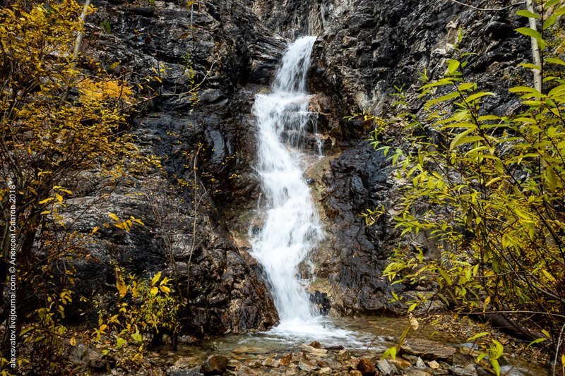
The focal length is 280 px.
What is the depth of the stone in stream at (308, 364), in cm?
452.3
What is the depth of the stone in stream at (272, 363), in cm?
464.8
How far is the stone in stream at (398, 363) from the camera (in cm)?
449.2
